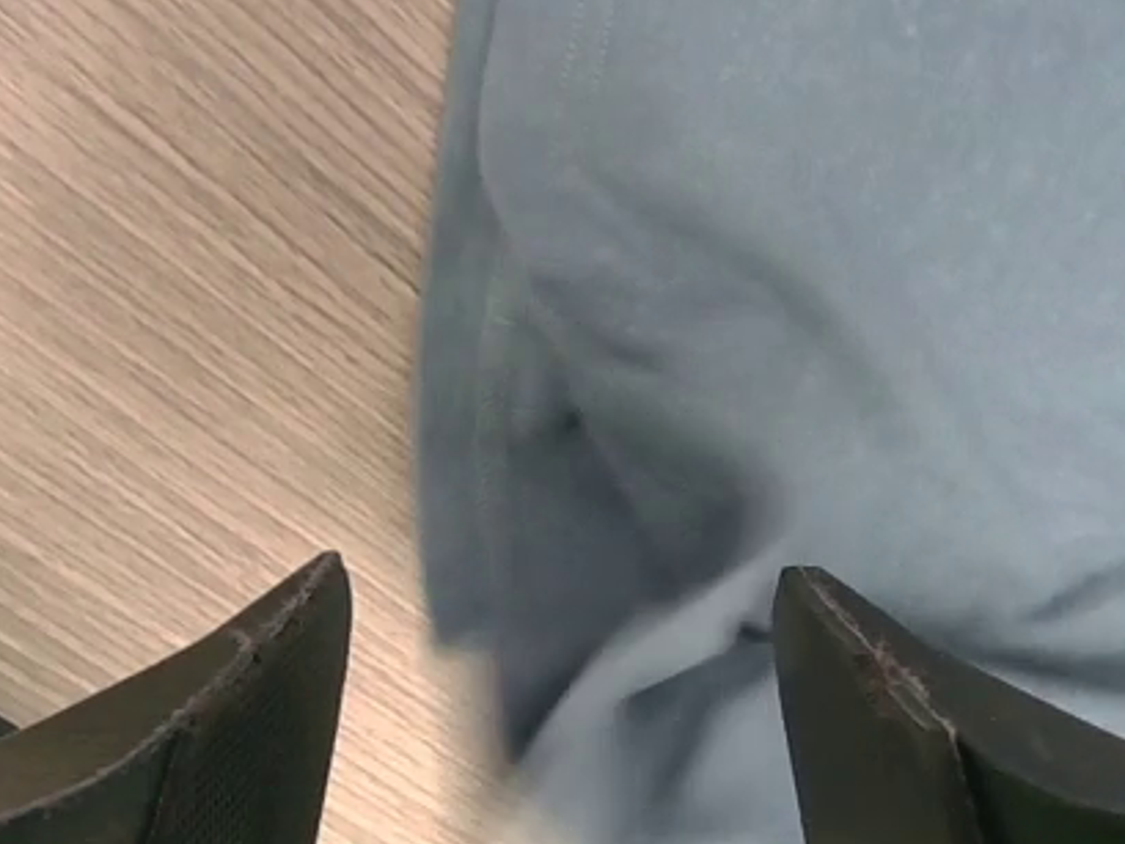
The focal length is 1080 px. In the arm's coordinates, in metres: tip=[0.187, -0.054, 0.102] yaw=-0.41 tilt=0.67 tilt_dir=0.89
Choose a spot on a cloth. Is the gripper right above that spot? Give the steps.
Cloth: at (955, 210)
Spot straight below the gripper: (485, 449)
Gap right in the picture ≈ 0.107 m
Gap up in the picture ≈ 0.052 m
Picture right, in the arm's axes = (cos(yaw), sin(yaw)) = (cos(-0.41), sin(-0.41)) = (0.917, -0.399)
Picture up, in the arm's axes = (-sin(yaw), cos(yaw)) = (0.399, 0.917)
Move = gap right * picture right + gap up * picture up = 0.107 * (0.917, -0.399) + 0.052 * (0.399, 0.917) = (0.119, 0.005) m
Target = tip + move = (0.187, -0.054) + (0.119, 0.005) = (0.306, -0.049) m
Distance to move = sqrt(0.119^2 + 0.005^2) = 0.119 m
Lined up (within 0.02 m)? 0.119 >= 0.02, so no
